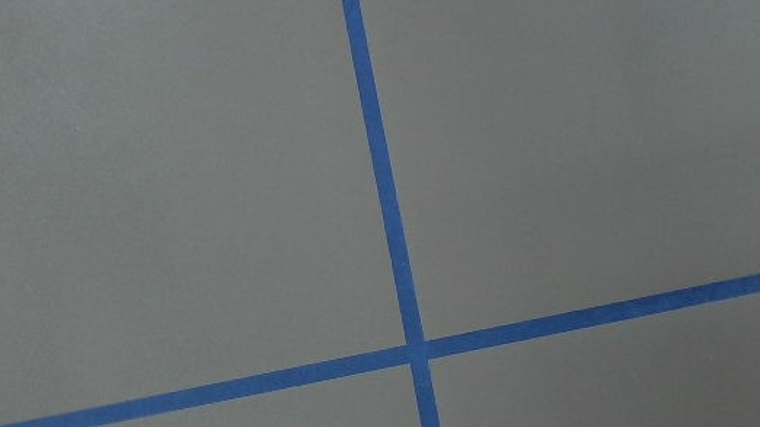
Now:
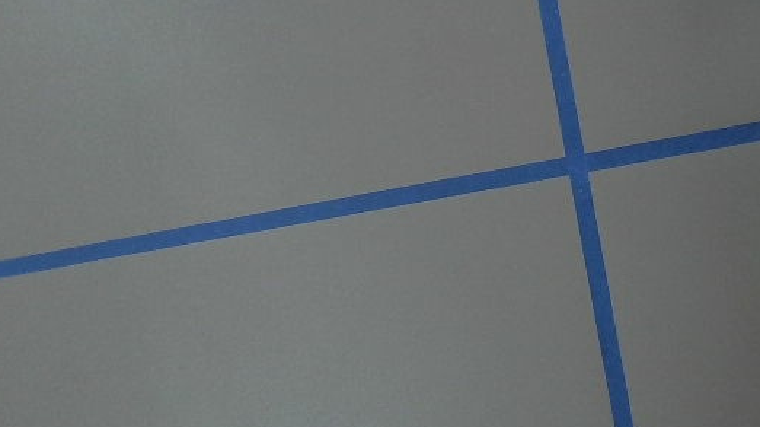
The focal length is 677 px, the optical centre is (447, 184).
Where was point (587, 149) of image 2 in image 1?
[427, 337]
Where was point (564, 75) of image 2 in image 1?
[403, 264]
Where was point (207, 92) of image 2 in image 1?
[45, 281]
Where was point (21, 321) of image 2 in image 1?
out of view
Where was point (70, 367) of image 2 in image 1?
out of view
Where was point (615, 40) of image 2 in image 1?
[450, 231]
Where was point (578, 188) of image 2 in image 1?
[419, 376]
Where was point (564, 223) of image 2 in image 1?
[404, 413]
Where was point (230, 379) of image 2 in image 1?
out of view
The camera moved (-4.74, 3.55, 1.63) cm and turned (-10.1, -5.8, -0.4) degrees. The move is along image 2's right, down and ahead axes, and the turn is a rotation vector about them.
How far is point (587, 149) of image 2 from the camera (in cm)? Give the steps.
Match in image 1: (427, 337)
Lens distortion: small
Corrected for the turn = (427, 337) rotated by (10.1, 5.8, 0.4) degrees = (495, 215)
Disparity in x = 495 - 587 = -92 px
Pixels from centre = 495 - 447 = 48 px
Depth = (focal length × move right - pixels from centre × move ahead) / disparity = (677 × (-4.74) - 48 × 1.63) / (-92) = (-3208.98 - 78.24) / (-92) = -3287.22 / (-92) = 35.7 cm
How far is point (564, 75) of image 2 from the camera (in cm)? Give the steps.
Match in image 1: (403, 264)
Lens distortion: small
Corrected for the turn = (403, 264) rotated by (10.1, 5.8, 0.4) degrees = (472, 144)
Disparity in x = 472 - 564 = -92 px
Pixels from centre = 472 - 447 = 25 px
Depth = (focal length × move right - pixels from centre × move ahead) / disparity = (677 × (-4.74) - 25 × 1.63) / (-92) = (-3208.98 - 40.75) / (-92) = -3249.73 / (-92) = 35.3 cm
